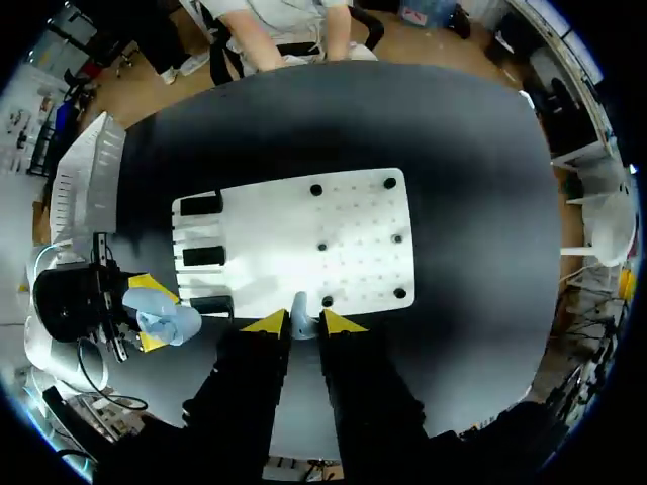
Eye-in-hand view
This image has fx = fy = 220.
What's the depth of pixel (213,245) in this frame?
0.240 meters from the camera.
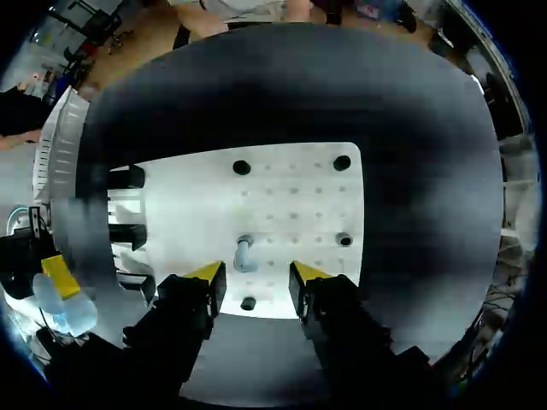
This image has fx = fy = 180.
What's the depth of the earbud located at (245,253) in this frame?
0.132 meters from the camera.
